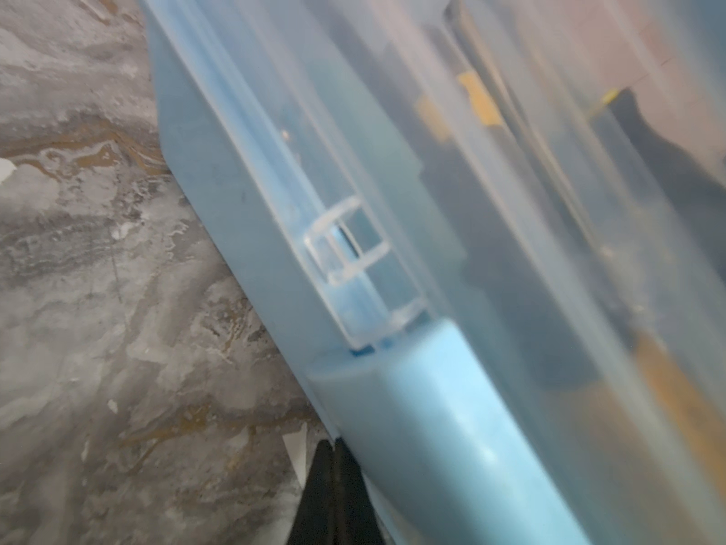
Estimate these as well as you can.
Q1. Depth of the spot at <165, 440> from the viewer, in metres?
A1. ~0.091 m.

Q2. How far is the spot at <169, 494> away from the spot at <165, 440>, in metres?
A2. ~0.014 m.

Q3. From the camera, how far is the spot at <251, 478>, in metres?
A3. ~0.100 m.

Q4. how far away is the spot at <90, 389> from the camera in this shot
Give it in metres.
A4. ~0.085 m.

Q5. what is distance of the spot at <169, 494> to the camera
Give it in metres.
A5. ~0.087 m.

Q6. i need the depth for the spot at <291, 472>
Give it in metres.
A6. ~0.107 m.

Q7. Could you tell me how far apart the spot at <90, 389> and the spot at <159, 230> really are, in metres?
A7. ~0.054 m.

